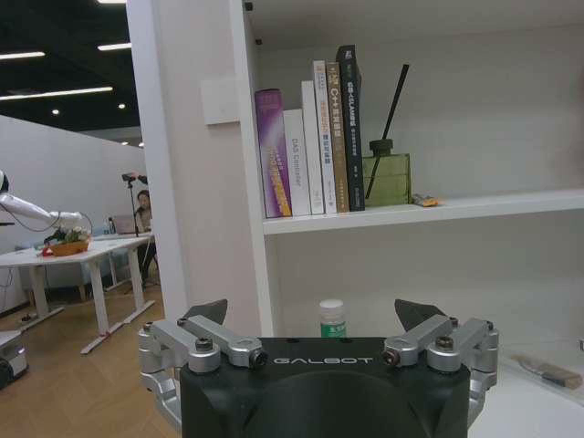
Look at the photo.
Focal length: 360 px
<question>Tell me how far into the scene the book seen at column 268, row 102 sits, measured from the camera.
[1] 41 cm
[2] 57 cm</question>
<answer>2</answer>
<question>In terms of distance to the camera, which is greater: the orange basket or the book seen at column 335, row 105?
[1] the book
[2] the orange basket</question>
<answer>2</answer>
